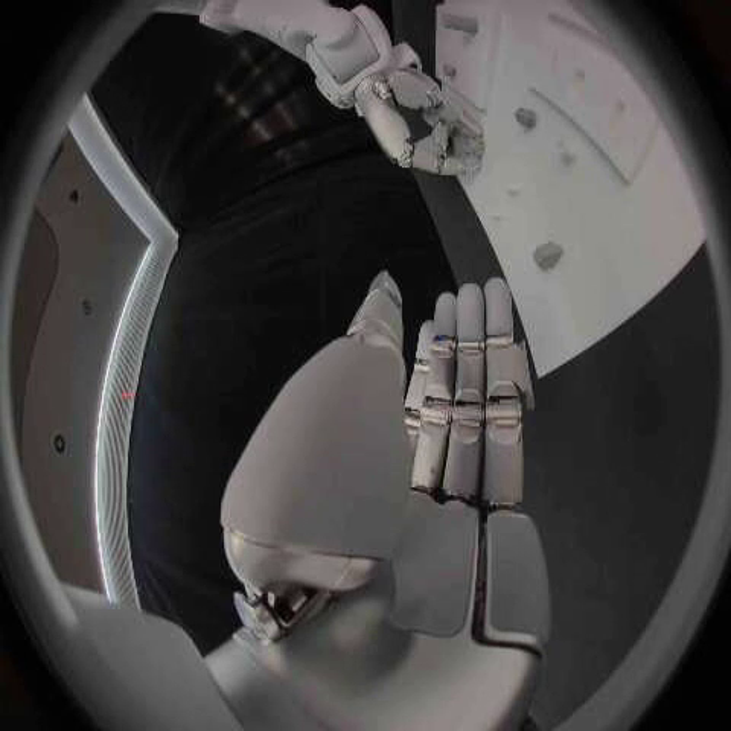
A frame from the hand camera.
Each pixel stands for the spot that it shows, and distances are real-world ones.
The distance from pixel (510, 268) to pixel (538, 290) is 5 cm.
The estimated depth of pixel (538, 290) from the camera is 17 cm.
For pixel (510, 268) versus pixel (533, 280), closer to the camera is pixel (533, 280).
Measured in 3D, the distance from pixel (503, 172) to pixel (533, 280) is 11 cm.
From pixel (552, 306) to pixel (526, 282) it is 4 cm.
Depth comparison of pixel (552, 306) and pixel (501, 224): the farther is pixel (501, 224).
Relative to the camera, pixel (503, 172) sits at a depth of 17 cm.
